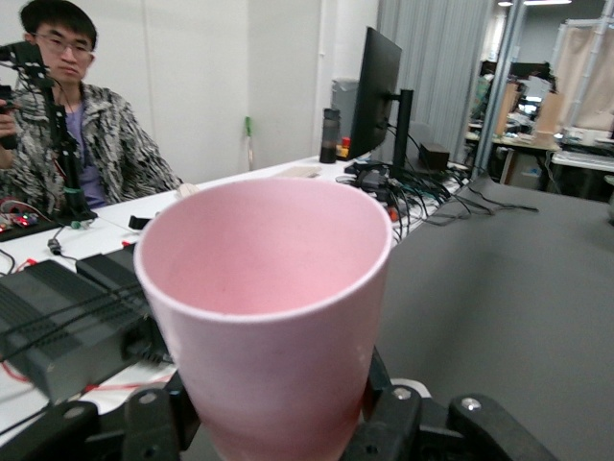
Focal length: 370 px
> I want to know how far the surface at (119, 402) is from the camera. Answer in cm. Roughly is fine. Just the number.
40
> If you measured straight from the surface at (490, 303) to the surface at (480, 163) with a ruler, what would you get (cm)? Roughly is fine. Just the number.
99
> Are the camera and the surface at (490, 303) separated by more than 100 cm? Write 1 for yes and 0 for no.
0
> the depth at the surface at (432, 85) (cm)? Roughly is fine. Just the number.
247
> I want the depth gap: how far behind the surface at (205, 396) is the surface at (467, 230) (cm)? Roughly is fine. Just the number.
86
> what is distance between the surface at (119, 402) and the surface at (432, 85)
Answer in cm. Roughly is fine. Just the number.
259
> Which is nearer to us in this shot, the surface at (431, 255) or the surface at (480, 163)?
surface at (431, 255)
